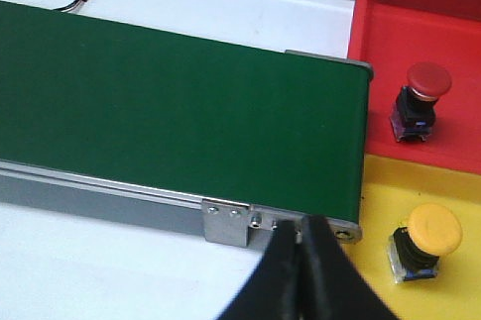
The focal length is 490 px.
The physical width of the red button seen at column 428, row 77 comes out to 1.4 in.
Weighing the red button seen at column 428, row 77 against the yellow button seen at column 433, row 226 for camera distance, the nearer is the yellow button.
